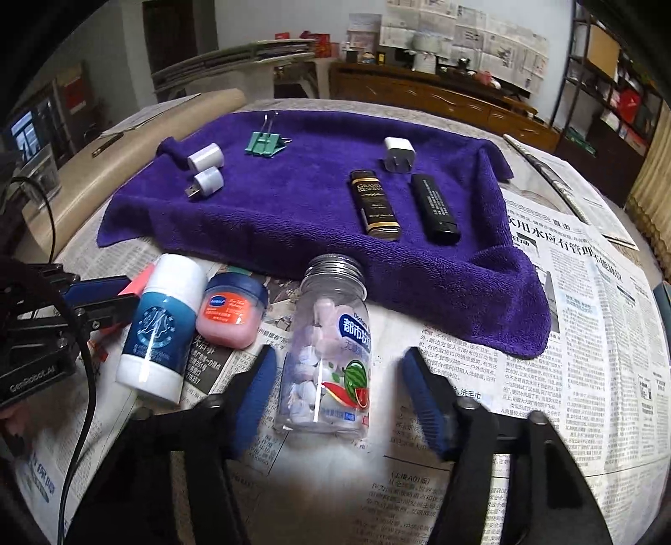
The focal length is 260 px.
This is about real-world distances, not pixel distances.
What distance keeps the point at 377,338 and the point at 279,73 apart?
7.525 ft

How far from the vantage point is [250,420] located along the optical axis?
76mm

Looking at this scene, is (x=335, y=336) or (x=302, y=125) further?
(x=302, y=125)

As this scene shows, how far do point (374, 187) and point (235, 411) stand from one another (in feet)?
0.576

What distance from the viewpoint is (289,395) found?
0.086 metres

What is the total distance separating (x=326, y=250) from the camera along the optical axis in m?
0.127

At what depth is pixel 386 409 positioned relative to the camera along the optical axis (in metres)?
0.110

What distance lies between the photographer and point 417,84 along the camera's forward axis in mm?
1384

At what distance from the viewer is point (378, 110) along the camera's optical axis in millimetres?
379

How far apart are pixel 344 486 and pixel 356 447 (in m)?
0.020

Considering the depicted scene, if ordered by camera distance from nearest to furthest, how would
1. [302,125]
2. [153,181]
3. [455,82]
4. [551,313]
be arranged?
[551,313] → [153,181] → [302,125] → [455,82]

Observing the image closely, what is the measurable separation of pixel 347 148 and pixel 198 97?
0.448m

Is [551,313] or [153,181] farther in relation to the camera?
[153,181]

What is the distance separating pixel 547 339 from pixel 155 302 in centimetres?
22.2

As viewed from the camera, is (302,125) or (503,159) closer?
(503,159)

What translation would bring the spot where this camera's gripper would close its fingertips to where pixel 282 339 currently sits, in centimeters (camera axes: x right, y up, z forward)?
(-3.1, 0.9, 0.2)

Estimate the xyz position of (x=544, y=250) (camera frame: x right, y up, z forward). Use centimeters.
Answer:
(18.4, 3.3, 17.7)

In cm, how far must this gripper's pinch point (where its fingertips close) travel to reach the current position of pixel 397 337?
3.1

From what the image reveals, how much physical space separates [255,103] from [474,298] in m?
0.587

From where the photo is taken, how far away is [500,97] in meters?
1.205

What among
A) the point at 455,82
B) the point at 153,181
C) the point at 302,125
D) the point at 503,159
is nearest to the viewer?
the point at 153,181

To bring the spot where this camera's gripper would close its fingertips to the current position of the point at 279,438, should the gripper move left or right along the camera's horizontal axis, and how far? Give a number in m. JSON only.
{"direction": "left", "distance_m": 0.029}

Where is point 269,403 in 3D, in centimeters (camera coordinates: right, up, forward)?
(-3.4, -5.5, 11.1)

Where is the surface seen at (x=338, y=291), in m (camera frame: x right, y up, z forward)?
(-0.001, -0.002, 0.112)

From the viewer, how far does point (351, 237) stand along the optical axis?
4.83 inches

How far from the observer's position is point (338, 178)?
21.4 centimetres

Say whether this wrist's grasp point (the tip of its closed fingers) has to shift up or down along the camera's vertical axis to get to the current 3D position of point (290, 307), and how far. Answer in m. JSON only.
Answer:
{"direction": "up", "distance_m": 0.025}
